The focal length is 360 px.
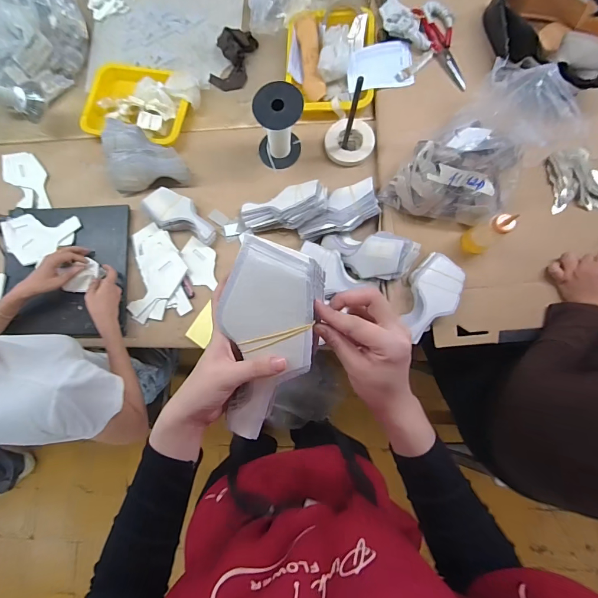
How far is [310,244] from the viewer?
763 millimetres

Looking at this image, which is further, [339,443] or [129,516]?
[339,443]

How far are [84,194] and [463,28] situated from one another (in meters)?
0.966

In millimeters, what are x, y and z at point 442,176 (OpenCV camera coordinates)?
(260, -229, 711)

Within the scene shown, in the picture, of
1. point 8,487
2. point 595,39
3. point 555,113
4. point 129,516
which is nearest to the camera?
point 129,516

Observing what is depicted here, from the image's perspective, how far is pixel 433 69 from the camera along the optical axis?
2.762ft

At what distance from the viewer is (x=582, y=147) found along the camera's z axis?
84.5 cm

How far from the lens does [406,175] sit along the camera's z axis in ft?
2.448

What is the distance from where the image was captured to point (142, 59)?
2.844 feet

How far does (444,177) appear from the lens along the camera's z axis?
0.711 m

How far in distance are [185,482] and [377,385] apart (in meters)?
0.221

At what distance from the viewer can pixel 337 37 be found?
82.6 cm

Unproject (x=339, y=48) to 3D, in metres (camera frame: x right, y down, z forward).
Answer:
(0.083, -0.559, 0.821)

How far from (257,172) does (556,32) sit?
25.55 inches

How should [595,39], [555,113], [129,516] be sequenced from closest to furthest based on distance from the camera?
[129,516], [555,113], [595,39]

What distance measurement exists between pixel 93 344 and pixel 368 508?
2.280 feet

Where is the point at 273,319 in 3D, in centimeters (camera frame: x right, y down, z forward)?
(-2.6, 1.9, 31.9)

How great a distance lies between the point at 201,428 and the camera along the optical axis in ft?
1.171

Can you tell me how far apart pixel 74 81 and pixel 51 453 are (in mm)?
1380

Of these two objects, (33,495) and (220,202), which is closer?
(220,202)

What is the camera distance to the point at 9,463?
1.190m

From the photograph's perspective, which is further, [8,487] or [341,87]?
[8,487]

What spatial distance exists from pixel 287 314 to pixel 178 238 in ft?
1.887
